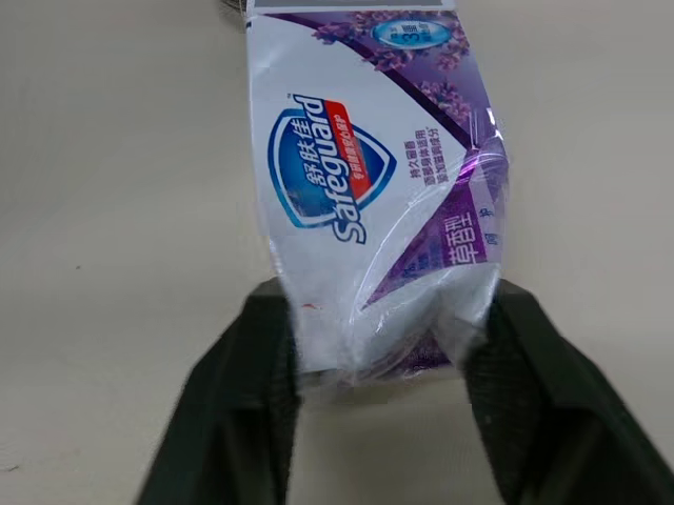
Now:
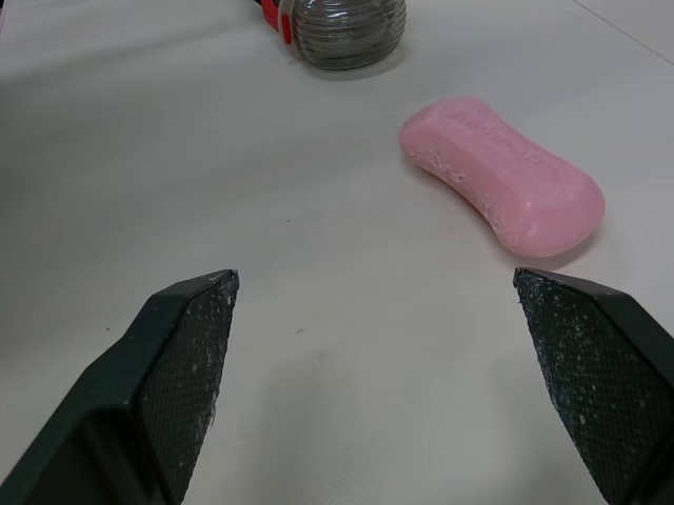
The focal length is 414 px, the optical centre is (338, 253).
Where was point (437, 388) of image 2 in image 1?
out of view
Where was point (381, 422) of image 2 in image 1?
out of view
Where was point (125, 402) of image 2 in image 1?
on the gripper
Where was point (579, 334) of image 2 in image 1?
on the gripper
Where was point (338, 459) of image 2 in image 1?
out of view
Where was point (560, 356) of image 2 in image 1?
on the gripper
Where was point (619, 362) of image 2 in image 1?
on the gripper
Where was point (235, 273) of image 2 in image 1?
on the gripper
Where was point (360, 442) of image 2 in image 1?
out of view
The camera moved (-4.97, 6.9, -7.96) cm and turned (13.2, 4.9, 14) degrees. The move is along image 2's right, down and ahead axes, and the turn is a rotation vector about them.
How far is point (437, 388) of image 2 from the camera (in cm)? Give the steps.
In image 1: out of view, so can't triangulate
Depth by eye ≈ 12.6 cm
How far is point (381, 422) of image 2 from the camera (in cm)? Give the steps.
In image 1: out of view, so can't triangulate
Depth by eye ≈ 12.3 cm
